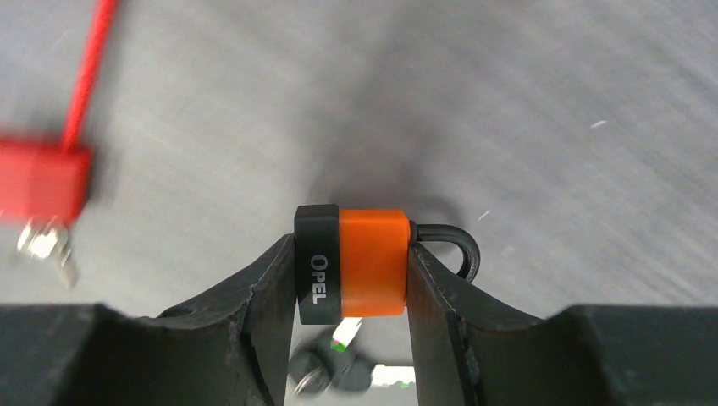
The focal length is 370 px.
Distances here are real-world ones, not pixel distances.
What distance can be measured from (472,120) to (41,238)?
203 millimetres

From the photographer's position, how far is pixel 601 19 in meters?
0.13

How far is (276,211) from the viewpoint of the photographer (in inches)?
6.44

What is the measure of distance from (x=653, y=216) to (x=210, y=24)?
20.1cm

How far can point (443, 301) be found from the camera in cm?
8.3

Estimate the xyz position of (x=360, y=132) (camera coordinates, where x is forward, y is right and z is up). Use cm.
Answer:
(15.1, 0.0, 3.0)

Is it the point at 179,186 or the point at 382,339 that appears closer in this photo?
the point at 179,186

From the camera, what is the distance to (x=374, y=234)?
13.2 cm

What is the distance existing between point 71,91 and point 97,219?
0.06m

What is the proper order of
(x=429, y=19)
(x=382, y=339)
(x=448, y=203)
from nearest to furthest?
(x=429, y=19), (x=448, y=203), (x=382, y=339)

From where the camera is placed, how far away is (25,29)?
14.0 cm

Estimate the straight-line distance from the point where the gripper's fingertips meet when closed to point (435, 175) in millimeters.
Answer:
46

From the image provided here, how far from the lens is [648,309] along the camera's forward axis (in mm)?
34

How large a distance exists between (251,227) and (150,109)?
6.4cm

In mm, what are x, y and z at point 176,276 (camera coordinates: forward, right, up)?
(176, -89, -35)

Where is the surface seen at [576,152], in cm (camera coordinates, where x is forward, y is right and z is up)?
(15.1, 8.9, 2.1)

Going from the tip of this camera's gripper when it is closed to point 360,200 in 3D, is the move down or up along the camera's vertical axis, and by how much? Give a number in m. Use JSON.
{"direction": "up", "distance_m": 0.019}

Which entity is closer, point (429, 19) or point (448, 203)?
point (429, 19)

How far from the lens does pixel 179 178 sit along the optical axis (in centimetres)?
15.9

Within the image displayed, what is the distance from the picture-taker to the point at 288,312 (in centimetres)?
11.3

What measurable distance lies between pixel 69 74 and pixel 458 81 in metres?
0.15

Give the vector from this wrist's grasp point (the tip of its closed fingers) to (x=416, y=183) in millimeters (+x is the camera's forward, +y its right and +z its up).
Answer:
(8, 27, 26)

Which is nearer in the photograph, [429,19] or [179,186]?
[429,19]

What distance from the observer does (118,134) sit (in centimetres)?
15.3

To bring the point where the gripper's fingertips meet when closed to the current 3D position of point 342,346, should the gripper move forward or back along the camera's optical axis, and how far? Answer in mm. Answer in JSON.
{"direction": "forward", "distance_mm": 34}

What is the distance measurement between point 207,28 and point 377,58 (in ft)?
0.22

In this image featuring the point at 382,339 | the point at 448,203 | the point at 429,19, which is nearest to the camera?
the point at 429,19
